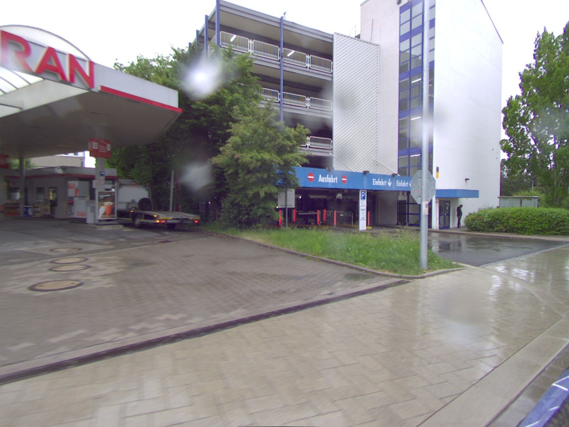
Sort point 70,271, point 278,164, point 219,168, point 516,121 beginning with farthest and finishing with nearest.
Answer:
1. point 516,121
2. point 219,168
3. point 278,164
4. point 70,271

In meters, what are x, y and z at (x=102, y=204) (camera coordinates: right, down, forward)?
(-8.28, -0.40, 15.91)

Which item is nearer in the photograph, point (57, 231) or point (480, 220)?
point (57, 231)

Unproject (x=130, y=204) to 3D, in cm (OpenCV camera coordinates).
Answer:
(-827, -48, 1882)

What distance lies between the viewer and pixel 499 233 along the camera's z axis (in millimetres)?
20976

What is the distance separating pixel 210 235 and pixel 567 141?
2569 centimetres

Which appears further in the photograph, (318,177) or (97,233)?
(318,177)

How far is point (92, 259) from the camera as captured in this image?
8.33 metres

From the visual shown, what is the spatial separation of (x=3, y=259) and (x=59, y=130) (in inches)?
456

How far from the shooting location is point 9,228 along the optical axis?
49.5 feet

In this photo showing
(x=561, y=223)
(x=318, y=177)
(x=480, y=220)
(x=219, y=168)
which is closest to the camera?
(x=219, y=168)

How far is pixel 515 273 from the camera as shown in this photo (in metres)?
8.30

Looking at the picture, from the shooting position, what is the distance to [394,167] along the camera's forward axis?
97.4 ft

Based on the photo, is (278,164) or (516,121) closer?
(278,164)

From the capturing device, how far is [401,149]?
29076 mm

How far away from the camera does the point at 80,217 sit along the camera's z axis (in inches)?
665

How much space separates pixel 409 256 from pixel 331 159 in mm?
24527

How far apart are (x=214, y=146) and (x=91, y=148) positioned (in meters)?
5.62

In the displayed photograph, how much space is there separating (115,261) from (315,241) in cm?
537

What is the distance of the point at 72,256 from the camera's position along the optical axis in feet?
28.2

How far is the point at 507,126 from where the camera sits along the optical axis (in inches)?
1110

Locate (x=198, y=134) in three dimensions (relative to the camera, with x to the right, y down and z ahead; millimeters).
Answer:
(-4753, -4163, 19320)

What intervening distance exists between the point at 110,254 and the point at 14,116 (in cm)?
993
